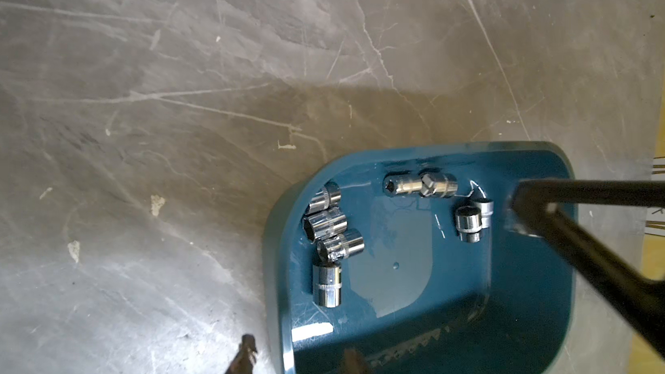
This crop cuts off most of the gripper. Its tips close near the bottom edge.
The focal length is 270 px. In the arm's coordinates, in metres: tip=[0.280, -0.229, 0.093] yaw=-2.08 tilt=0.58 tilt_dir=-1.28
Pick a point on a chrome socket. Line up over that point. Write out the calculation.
Chrome socket: at (345, 244)
Where the gripper would land: (276, 342)
Error right in the picture ≈ 0.067 m
Error up in the picture ≈ 0.026 m
Picture right, in the arm's axes = (cos(yaw), sin(yaw)) = (cos(-2.08), sin(-2.08)) = (-0.487, -0.873)
Picture up, in the arm's axes = (-sin(yaw), cos(yaw)) = (0.873, -0.487)
Move = error right × picture right + error up × picture up = 0.067 × (-0.487, -0.873) + 0.026 × (0.873, -0.487) = (-0.010, -0.071) m
Target = tip + move = (0.280, -0.229) + (-0.010, -0.071) = (0.270, -0.300) m
Length of the move = √((-0.010)² + (-0.071)²) = 0.072 m
Lined up before the move (within 0.02 m)? 0.072 ≥ 0.02, so no
